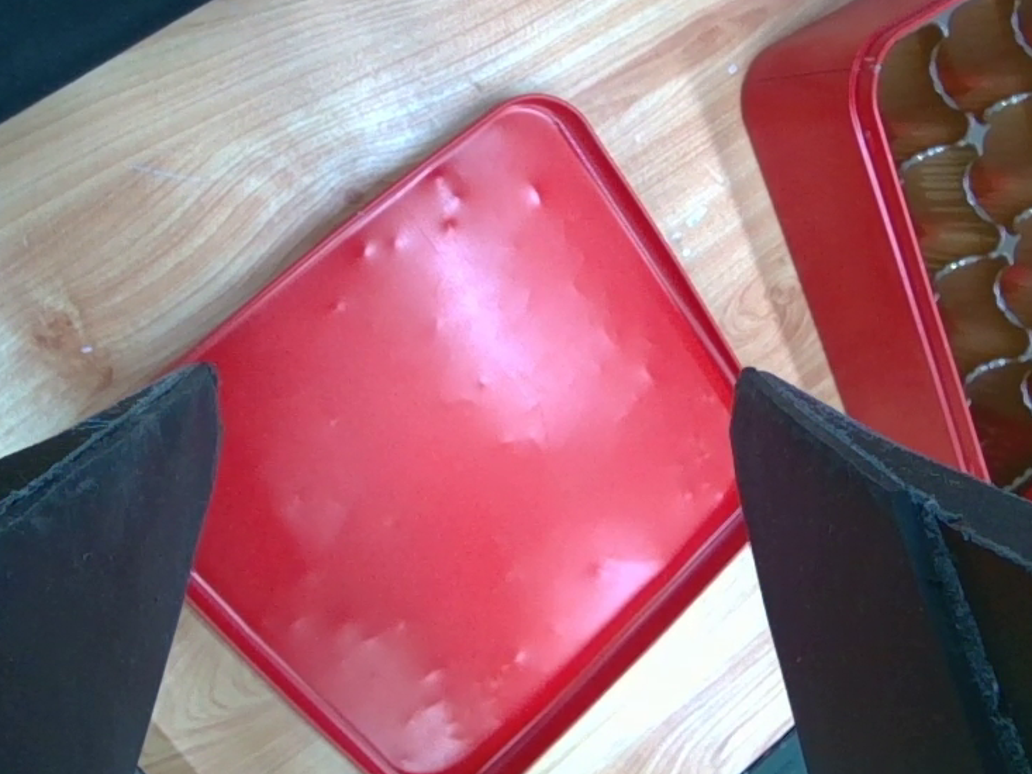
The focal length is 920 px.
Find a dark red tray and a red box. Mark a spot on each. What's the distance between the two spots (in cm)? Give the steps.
Dark red tray: pixel (475, 527), depth ≈ 30.7 cm
Red box: pixel (1007, 132), depth ≈ 33.1 cm
Gap across the image ≈ 23.7 cm
Depth gap = 33.1 - 30.7 = 2.4 cm
Total distance = sqrt(gap across the image^2 + depth gap^2) = sqrt(23.7^2 + 2.4^2) = 23.8 cm
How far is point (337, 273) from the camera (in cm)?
27.8
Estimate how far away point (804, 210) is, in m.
0.324
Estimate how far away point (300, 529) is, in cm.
28.4
